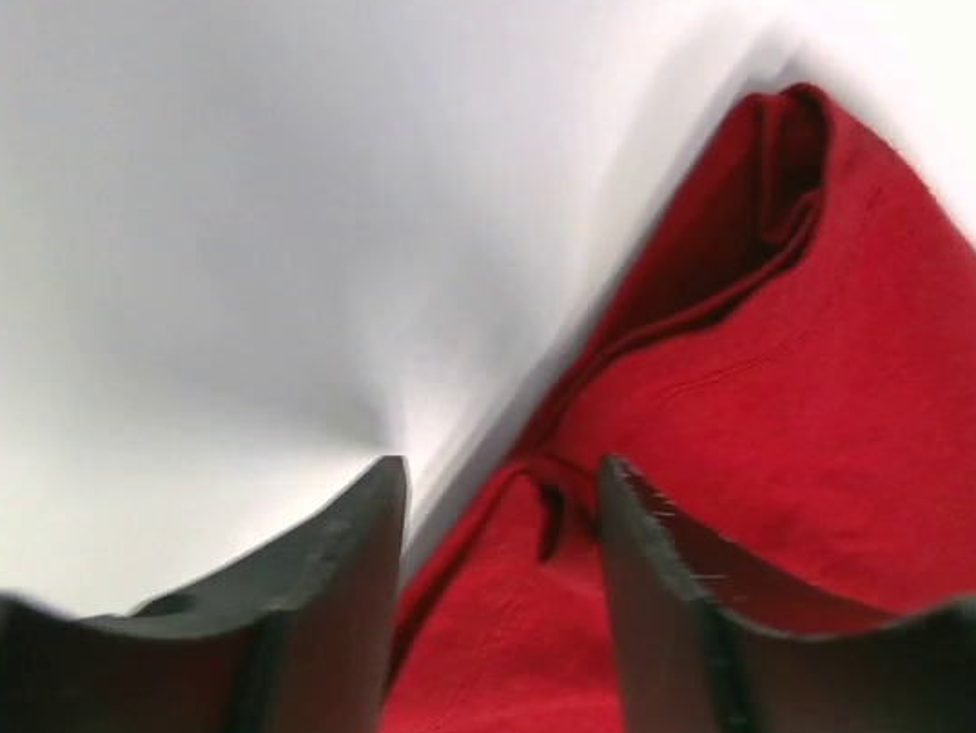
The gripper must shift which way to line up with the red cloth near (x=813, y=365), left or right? Should be right.
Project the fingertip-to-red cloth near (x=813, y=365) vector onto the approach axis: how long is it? About 36mm along the axis.
